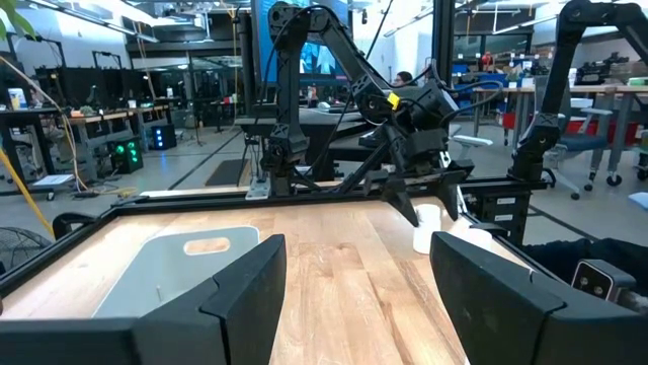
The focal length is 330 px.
<question>what is distance of pixel (338, 62) to the camera
(Unit: m) Number only.</question>
<answer>0.59</answer>
<question>Can you see whether pixel (476, 187) or pixel (579, 216) is farther from the camera?</question>
<answer>pixel (579, 216)</answer>
<question>Can you tell how much farther the camera is from pixel (608, 111) than from pixel (71, 277), in m? Number only.</question>
<answer>2.42</answer>
